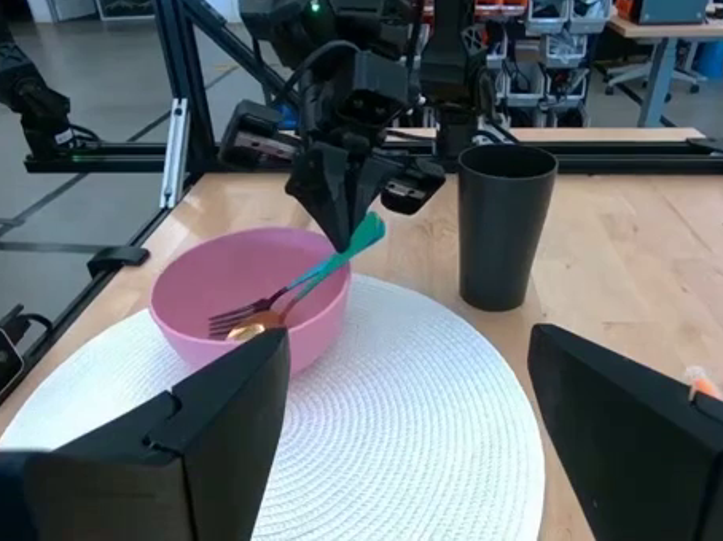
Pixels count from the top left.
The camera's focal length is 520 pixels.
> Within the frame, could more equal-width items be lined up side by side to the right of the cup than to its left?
no
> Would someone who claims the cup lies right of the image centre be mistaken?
no
